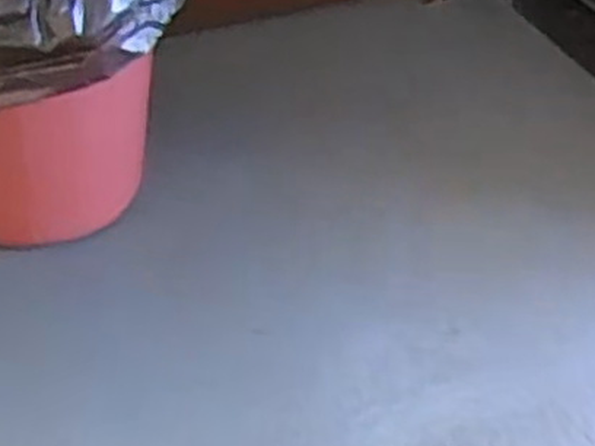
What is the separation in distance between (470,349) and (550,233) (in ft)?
1.522

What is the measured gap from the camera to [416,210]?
1.949 metres

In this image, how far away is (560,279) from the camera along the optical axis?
5.578ft

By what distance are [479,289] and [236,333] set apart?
0.440m

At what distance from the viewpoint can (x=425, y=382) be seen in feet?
4.745

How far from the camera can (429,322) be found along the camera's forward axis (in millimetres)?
1538

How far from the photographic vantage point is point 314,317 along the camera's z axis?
1509mm

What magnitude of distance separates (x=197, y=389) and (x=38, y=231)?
0.422 metres

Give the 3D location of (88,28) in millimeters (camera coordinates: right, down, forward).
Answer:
(-268, -249, 1191)

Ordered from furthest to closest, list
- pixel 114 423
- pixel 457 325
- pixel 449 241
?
pixel 449 241 → pixel 457 325 → pixel 114 423

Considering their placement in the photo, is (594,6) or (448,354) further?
(594,6)

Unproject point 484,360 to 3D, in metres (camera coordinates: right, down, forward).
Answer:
(0.297, 0.219, 1.492)

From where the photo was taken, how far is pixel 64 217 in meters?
1.579

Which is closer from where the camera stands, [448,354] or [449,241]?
[448,354]

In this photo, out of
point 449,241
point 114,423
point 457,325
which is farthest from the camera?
point 449,241

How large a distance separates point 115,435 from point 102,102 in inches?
19.27

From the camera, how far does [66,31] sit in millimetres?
1192

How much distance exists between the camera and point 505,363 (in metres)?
1.491

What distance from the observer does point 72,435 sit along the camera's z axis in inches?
53.00

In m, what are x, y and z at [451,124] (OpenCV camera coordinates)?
(0.339, -0.217, 2.068)

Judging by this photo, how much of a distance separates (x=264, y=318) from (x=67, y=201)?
0.381 meters

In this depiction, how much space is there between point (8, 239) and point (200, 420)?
0.496m

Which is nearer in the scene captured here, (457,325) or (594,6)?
(457,325)
